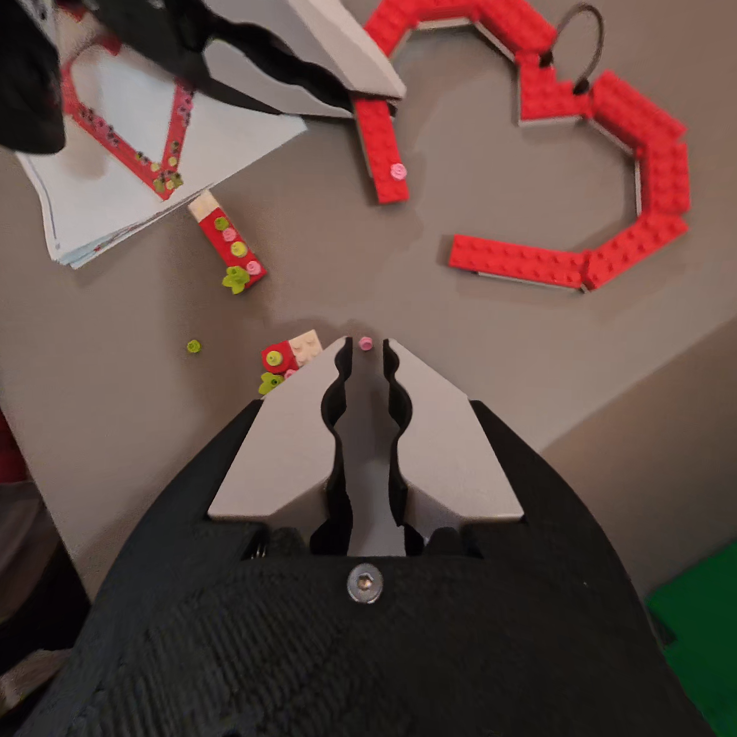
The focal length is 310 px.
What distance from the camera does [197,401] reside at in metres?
0.182

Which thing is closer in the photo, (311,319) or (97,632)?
(97,632)

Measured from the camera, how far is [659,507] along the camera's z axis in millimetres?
149

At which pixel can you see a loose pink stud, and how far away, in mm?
[365,344], 168 mm

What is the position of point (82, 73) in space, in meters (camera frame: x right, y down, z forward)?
(-0.182, -0.188, 0.197)

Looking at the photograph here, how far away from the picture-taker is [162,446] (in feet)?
0.604

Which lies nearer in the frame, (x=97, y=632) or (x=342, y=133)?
(x=97, y=632)

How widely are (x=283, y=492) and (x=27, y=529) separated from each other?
31.8 cm

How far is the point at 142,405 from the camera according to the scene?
0.613 feet

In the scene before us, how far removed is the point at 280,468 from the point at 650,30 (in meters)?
0.266

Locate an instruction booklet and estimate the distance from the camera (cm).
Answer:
[139, 131], 19.1 cm

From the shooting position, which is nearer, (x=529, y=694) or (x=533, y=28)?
(x=529, y=694)

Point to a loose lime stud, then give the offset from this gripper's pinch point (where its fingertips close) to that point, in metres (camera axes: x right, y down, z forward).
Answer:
(194, 346), offset (-0.101, 0.001, 0.026)

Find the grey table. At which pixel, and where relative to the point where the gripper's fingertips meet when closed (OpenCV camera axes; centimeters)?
(399, 279), offset (1.7, -3.5, 1.6)

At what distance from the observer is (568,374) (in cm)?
15.7

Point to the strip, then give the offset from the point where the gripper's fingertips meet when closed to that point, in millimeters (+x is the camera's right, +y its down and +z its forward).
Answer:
[382,151], offset (8, -96, 3)

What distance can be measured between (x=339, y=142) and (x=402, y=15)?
0.061 meters

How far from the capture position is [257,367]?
0.178 m

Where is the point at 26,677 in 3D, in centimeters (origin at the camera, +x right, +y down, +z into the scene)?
(-112.8, 101.8, 101.9)

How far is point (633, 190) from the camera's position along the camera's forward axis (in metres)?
0.155

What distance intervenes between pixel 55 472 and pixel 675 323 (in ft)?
1.174

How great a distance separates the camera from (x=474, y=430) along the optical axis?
8.4 cm
